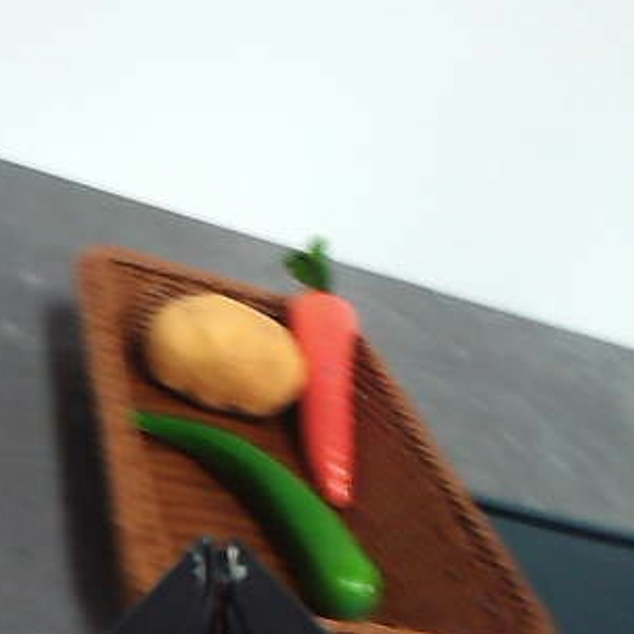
Which side of the carrot, left or right in the camera view, faces away from the fruit @ (224, 350)? -> right
Which way in the image should the fruit @ (224, 350) be dragged so it ends up nearer the carrot, right or left? -> right
To crop the pepper @ (266, 507) out of the photo while keeping the fruit @ (224, 350), which edge should you trim from: top or bottom? -> bottom
